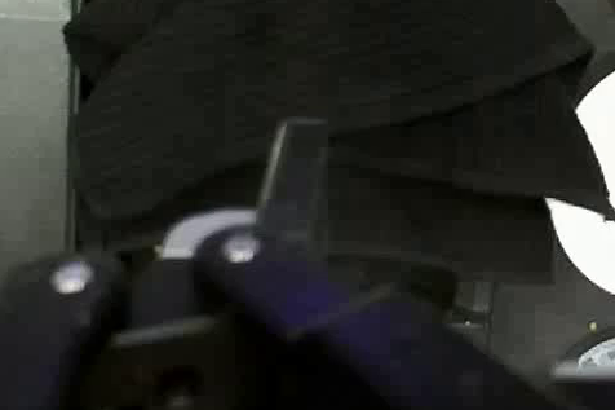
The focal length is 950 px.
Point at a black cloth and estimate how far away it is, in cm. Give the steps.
Position in the image: (339, 4)
Edge pixels: (71, 22), (582, 69)
Span in the image = sqrt((582 - 71)**2 + (69 - 22)**2) = 513 px
Actual span ~ 28.1 cm
Depth = focal length * actual span / span in the image = 950 * 28.1 / 513 = 52.0 cm
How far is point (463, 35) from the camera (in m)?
0.508
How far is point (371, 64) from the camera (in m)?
0.504
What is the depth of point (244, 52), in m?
0.507
